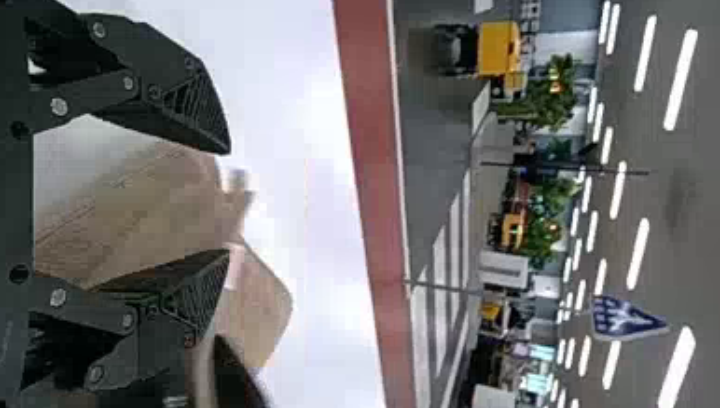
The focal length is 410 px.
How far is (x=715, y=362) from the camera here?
3566 mm

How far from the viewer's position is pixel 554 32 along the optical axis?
45.136 feet

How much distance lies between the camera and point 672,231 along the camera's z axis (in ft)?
16.22

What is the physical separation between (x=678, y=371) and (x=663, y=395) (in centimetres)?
45.1

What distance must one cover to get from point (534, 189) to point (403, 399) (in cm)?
1124.3

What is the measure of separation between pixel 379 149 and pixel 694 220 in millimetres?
3852

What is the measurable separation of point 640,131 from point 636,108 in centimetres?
70.0

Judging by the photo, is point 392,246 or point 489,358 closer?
point 392,246

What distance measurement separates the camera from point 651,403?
15.959 feet

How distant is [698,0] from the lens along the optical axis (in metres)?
4.82

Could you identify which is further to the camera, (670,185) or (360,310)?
(670,185)

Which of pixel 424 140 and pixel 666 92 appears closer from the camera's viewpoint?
pixel 424 140

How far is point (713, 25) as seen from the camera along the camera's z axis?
432.0 centimetres

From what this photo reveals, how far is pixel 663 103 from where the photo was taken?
19.028 ft

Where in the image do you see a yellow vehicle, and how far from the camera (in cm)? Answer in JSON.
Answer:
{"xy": [500, 51], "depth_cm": 430.1}

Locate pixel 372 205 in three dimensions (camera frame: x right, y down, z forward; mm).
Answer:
(89, 13, 2891)

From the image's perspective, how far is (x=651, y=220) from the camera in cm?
576.8

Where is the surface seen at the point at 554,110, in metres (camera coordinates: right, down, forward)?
(4.104, -1.965, 8.335)
